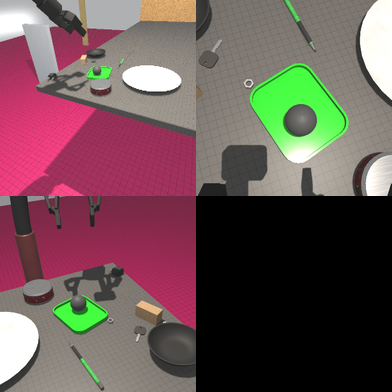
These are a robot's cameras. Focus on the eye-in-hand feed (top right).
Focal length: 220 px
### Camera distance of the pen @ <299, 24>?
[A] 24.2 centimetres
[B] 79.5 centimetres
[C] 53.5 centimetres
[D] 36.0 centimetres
[D] 36.0 centimetres

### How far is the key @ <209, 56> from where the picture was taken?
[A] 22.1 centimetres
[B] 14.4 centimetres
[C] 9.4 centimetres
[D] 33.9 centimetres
[D] 33.9 centimetres

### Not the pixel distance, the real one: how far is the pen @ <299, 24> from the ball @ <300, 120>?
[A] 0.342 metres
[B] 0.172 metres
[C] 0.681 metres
[B] 0.172 metres

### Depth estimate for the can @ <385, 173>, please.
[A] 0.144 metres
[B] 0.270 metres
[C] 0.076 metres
[B] 0.270 metres

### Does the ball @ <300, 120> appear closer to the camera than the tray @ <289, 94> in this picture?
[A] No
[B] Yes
[B] Yes

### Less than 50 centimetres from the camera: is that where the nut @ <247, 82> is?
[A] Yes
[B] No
[A] Yes

